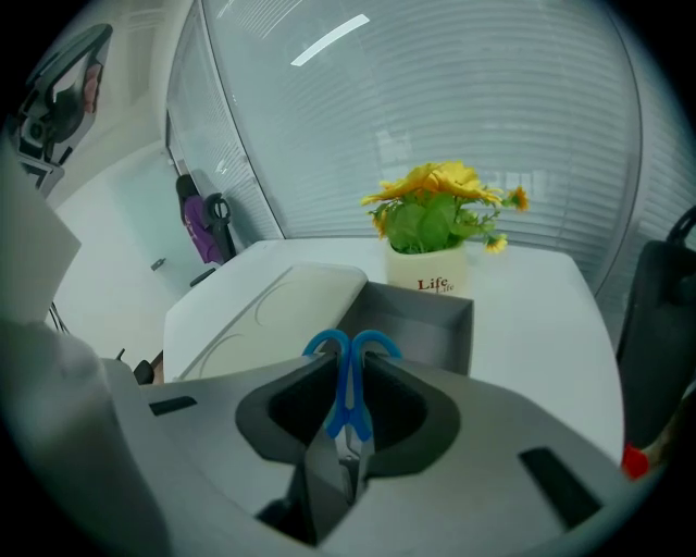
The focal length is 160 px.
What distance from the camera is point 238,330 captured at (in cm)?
17.3

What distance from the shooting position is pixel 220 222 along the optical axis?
691 mm

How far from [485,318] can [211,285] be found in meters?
0.804

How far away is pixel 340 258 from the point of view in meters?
0.392

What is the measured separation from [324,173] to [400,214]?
0.349m

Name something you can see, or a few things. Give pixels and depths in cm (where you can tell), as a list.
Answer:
- dark grey open container (434, 322): 17.5 cm
- cream lid (287, 311): 17.8 cm
- blue-handled scissors (350, 375)
- white table (521, 316)

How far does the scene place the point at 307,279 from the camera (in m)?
0.214

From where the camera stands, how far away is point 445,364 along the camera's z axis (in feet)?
0.466

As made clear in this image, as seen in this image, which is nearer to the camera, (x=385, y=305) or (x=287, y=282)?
(x=385, y=305)

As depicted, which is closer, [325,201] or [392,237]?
[392,237]

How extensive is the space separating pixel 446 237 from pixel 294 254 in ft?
1.438

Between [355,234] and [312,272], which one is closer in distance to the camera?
[312,272]

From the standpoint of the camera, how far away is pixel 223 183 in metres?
0.702

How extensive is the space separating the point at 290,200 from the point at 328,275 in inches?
18.22

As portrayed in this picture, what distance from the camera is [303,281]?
21.3cm

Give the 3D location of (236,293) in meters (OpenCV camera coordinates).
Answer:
(-0.323, 0.048, 0.422)

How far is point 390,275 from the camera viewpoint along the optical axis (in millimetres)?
220

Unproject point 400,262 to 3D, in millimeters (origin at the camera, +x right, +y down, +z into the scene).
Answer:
(65, -17, 197)
